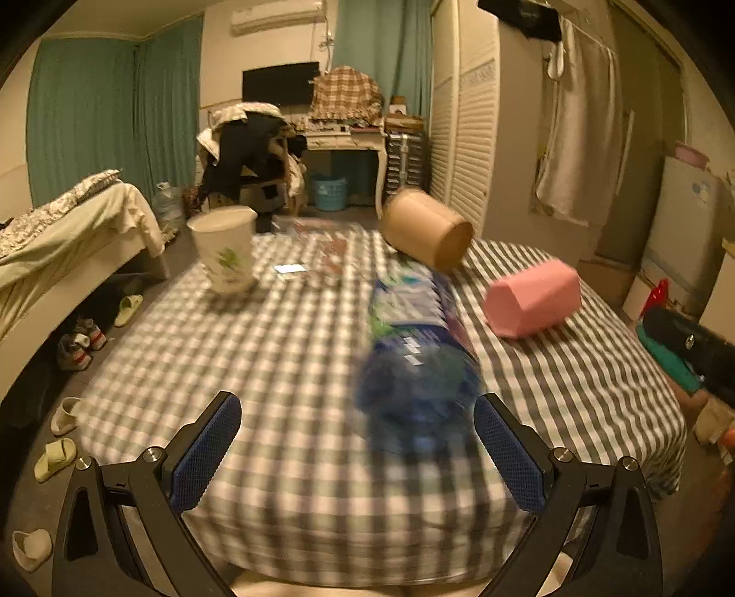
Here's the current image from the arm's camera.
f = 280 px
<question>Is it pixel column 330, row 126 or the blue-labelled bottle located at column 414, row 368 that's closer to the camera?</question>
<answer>the blue-labelled bottle located at column 414, row 368</answer>
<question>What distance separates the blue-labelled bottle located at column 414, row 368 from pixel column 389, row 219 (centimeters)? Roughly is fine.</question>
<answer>24 centimetres</answer>
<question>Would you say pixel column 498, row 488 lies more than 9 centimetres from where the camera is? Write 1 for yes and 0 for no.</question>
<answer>1</answer>
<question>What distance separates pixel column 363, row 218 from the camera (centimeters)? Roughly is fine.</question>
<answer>216 centimetres</answer>
